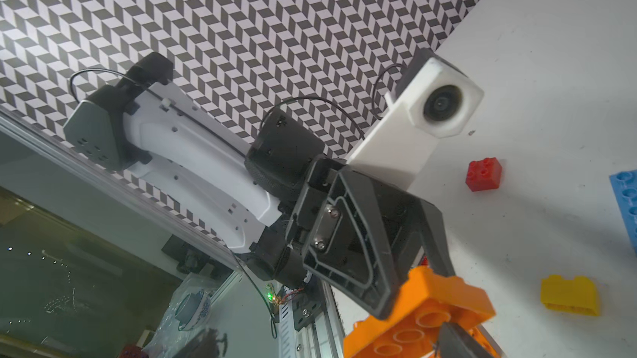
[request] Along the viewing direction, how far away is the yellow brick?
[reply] About 18.8 centimeters from the camera.
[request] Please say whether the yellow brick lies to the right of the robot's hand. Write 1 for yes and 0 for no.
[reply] 1
